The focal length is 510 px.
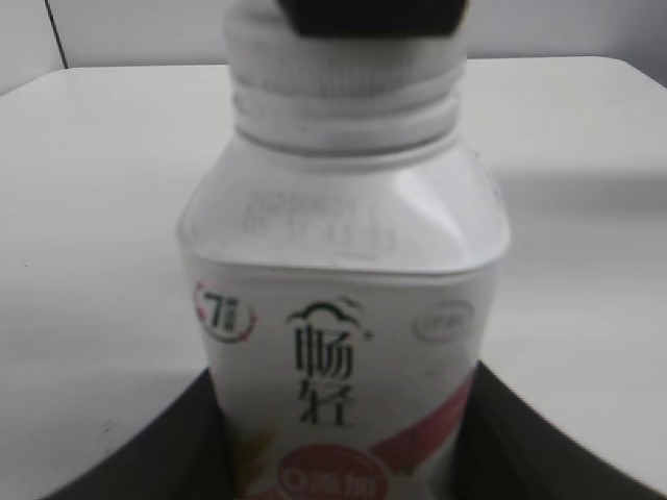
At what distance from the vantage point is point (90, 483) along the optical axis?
2.74 inches

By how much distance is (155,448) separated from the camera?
0.078 m

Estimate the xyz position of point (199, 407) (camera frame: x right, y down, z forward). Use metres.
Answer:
(-0.024, 0.030, 0.090)

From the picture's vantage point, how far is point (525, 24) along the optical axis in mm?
544

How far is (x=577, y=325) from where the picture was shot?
220 millimetres

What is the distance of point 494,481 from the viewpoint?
0.269ft

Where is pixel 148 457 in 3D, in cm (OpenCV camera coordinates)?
(-2.8, 3.3, 7.6)

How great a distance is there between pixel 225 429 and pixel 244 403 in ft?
0.040

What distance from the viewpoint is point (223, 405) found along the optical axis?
0.089 meters

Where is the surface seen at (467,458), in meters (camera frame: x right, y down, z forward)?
(0.024, 0.041, 0.095)

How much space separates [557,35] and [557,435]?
56.7cm

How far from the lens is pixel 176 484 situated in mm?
70

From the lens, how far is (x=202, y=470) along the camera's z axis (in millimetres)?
82

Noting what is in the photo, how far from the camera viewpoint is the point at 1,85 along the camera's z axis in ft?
1.563
